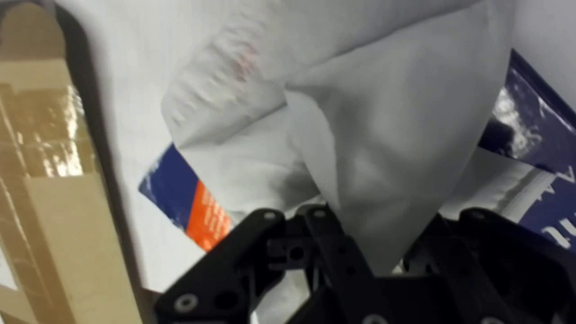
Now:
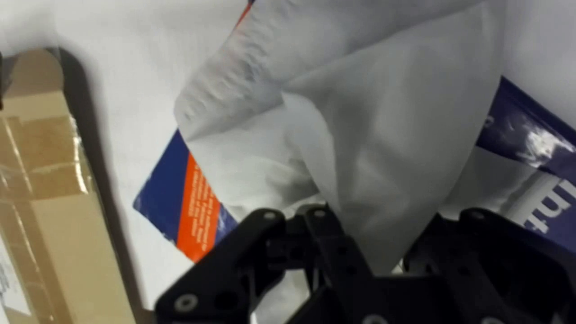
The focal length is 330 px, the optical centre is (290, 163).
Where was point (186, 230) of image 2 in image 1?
[198, 218]
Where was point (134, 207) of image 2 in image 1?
[140, 190]
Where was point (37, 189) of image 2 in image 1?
[31, 166]
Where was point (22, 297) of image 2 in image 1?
[8, 272]
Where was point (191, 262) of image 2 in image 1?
[201, 251]
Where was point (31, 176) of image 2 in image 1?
[25, 151]
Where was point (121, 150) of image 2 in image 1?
[128, 129]
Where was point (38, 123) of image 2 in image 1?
[34, 93]
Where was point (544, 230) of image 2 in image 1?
[565, 245]
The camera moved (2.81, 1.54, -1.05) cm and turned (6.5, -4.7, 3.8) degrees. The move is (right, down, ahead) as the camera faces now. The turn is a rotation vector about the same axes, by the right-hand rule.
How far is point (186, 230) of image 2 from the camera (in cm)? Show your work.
Match in image 1: (198, 218)
Lens distortion: small
Without the rotation = (198, 218) rotated by (-6.5, 4.7, -3.8) degrees = (230, 261)
Parallax in x = 230 − 186 = 44 px
Pixels from centre = 230 − 290 = -60 px
Depth = (focal length × move right − pixels from centre × move ahead) ÷ parallax = (330 × 2.81 − (-60) × (-1.05)) ÷ 44 = (927.3 − 63) ÷ 44 = 864.3 ÷ 44 = 19.6 cm
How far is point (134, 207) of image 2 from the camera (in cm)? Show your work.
Match in image 1: (140, 190)
Lens distortion: small
Without the rotation = (140, 190) rotated by (-6.5, 4.7, -3.8) degrees = (173, 236)
Parallax in x = 173 − 134 = 39 px
Pixels from centre = 173 − 290 = -117 px
Depth = (focal length × move right − pixels from centre × move ahead) ÷ parallax = (330 × 2.81 − (-117) × (-1.05)) ÷ 39 = (927.3 − 122.85) ÷ 39 = 804.45 ÷ 39 = 20.6 cm
